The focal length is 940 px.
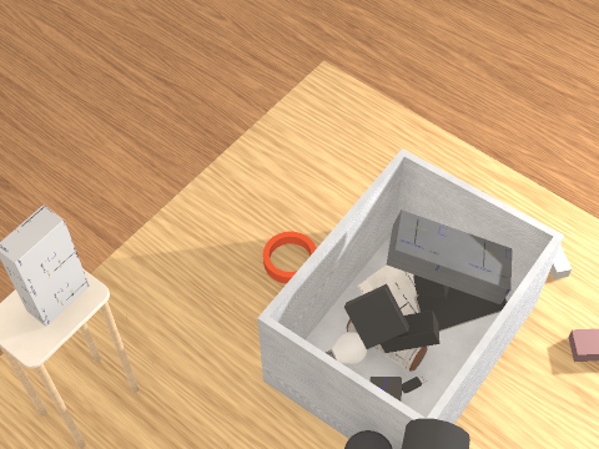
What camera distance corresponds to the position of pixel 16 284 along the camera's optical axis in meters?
1.23

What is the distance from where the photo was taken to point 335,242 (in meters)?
1.50

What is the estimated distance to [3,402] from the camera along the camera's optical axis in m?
1.57

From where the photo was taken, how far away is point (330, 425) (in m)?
1.54

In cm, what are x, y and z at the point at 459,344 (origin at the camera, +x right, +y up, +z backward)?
(27.5, -20.7, -162.0)

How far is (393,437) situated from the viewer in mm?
1404

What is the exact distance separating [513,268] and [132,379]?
66.7cm

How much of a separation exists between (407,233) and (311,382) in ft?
0.90

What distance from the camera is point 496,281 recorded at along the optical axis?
1462 mm

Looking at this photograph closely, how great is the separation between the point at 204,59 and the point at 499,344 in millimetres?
1681

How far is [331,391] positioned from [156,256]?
47.6cm

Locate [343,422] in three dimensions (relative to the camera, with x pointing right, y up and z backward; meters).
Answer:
(0.070, -0.313, -1.489)

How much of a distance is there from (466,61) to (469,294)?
4.865ft

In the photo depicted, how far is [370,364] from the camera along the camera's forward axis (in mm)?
1600

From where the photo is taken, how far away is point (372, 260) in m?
1.72

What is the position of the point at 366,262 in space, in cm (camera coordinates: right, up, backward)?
(12.1, -6.9, -170.8)

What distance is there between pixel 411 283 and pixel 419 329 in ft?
0.41

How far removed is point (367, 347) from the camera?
58.21 inches
